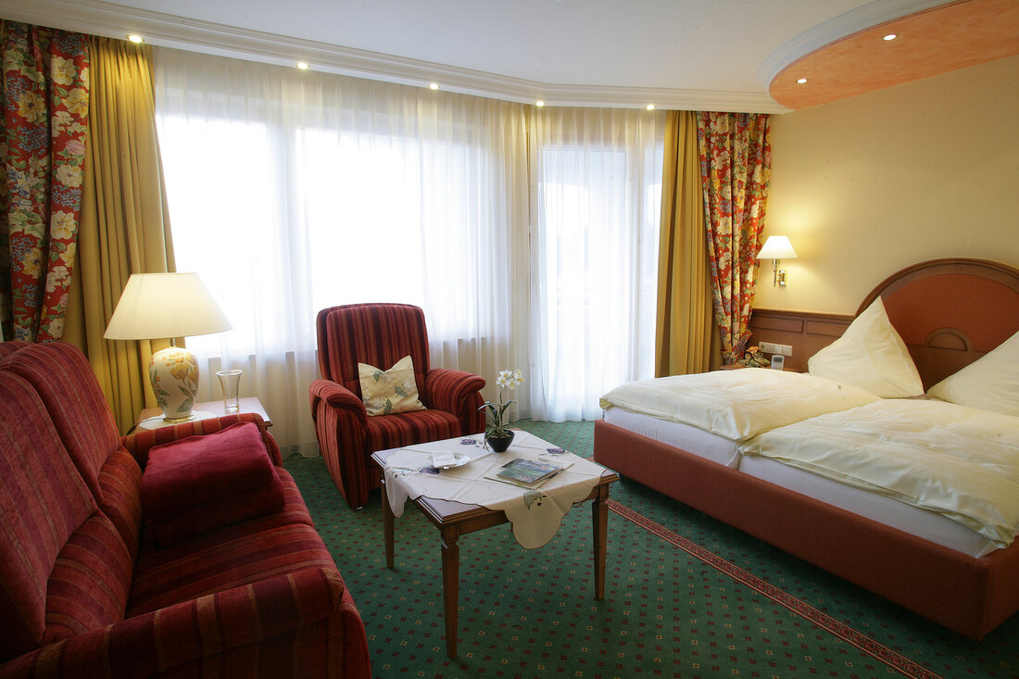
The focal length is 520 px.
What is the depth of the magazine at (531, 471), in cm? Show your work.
Endpoints: (485, 476), (568, 465)
Real span ≈ 34.3 cm
Span in pixels = √((568 - 485)² + (476 - 465)²) = 84 px
Depth = focal length × real span / span in pixels = 520 × 34.3 / 84 = 212.3 cm
